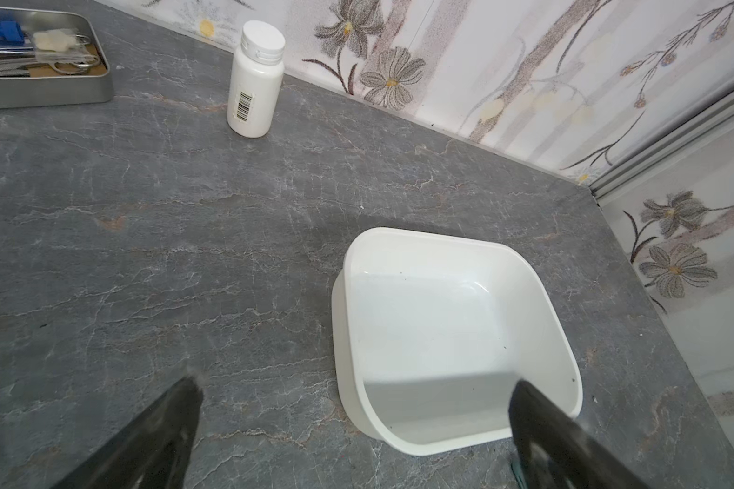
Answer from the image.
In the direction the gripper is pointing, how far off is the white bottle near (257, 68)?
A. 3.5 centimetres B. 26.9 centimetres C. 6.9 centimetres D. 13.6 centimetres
B.

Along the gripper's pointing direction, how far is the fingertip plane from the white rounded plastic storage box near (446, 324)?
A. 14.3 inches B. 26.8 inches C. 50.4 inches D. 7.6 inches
D.

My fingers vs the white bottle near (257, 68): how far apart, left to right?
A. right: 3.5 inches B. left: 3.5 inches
B.

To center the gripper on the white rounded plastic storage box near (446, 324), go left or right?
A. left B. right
B.

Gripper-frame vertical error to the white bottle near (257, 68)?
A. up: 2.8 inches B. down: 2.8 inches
A.

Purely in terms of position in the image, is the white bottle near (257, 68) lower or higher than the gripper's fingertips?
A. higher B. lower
A.

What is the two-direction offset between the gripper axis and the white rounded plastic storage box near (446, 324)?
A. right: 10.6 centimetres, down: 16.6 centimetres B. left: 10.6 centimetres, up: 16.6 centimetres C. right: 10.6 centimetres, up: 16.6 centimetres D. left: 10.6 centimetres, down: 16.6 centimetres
A.

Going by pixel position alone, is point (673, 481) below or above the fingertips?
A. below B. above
A.

